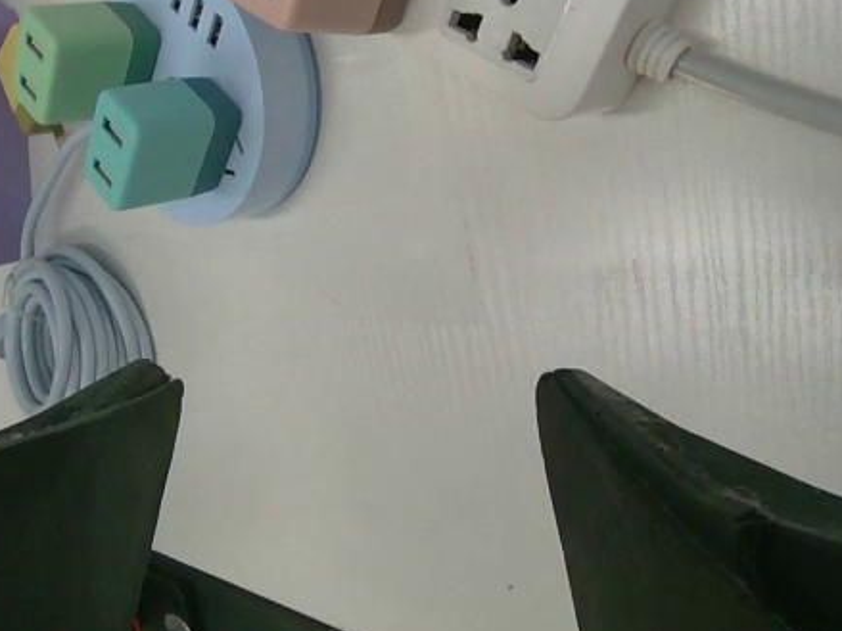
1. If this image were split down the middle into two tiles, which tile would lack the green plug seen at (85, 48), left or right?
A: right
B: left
A
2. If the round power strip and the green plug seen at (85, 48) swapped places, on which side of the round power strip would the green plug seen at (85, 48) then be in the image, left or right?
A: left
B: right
B
